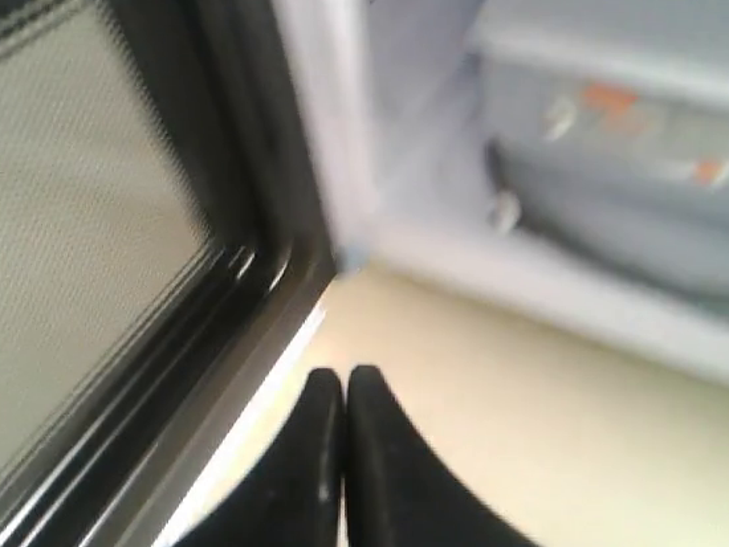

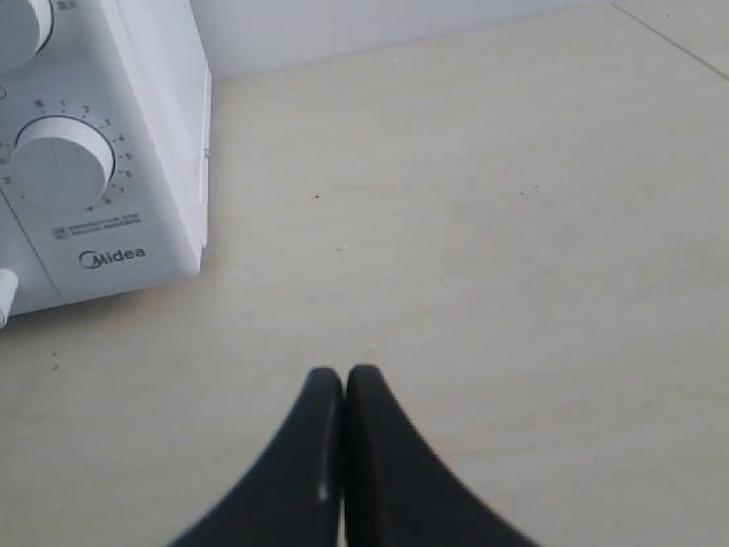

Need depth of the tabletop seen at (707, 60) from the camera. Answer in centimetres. 54.9
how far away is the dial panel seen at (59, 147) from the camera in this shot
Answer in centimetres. 30.3
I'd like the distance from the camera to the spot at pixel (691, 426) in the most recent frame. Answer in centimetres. 29.7
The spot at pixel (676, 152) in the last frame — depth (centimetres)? 45.4
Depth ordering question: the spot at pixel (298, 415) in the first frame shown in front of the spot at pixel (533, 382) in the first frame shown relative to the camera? yes
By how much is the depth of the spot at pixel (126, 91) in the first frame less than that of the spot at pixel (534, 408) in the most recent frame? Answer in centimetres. 11.9
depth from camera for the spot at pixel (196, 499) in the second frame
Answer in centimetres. 30.1
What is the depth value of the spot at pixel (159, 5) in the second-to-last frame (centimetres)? 19.2
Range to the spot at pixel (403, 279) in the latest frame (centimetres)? 39.3
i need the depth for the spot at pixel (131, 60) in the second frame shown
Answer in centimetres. 31.5
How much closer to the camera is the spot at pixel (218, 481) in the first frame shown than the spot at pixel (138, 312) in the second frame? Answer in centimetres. 13.4
